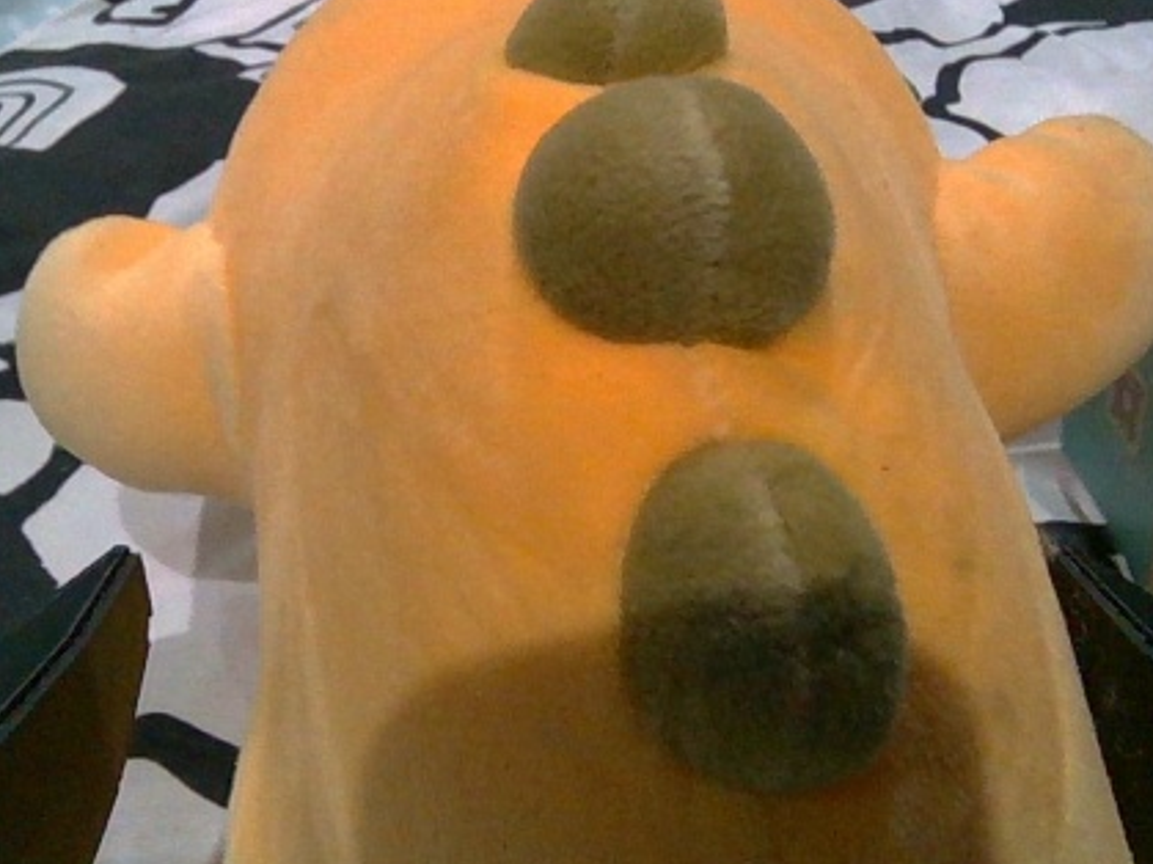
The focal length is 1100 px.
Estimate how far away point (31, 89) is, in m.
0.55
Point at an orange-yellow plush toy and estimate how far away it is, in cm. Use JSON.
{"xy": [598, 337], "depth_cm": 7.3}
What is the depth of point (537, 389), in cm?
7.3
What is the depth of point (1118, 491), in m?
0.21
